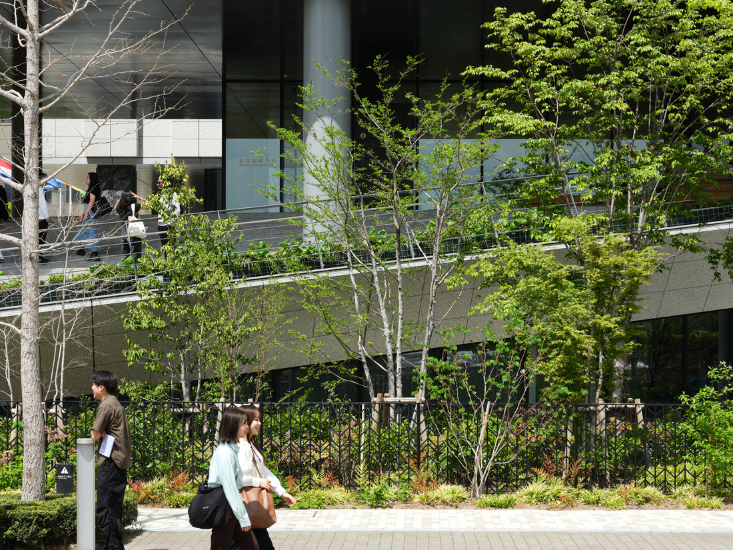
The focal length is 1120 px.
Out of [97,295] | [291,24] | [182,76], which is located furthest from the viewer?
[182,76]

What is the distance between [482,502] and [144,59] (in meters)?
15.9

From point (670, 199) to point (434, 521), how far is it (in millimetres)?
7317

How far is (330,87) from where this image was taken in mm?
20931

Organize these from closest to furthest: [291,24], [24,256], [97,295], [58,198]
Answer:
1. [24,256]
2. [97,295]
3. [291,24]
4. [58,198]

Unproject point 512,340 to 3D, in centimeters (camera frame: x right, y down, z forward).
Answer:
(221, 99, 1681)

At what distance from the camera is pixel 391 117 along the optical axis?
59.4ft

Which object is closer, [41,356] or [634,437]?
[634,437]

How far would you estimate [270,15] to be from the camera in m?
22.8

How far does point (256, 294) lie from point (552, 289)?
5025 mm

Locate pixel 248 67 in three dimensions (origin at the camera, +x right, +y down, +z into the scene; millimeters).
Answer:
(-2940, -5182, 28042)

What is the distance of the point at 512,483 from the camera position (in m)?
15.5

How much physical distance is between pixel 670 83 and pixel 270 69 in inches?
522

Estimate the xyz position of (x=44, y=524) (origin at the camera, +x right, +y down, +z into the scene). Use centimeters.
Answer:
(-334, 259, 1159)

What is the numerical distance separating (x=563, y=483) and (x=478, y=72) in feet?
20.9

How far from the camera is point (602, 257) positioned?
16.2 m

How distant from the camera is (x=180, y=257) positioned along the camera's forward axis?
17210mm

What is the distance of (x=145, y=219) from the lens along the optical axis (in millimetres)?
26126

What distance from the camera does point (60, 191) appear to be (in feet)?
149

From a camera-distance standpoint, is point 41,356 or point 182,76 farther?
point 182,76

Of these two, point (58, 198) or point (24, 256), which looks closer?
point (24, 256)

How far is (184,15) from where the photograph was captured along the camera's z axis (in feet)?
63.8

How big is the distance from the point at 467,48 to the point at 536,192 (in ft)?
30.6
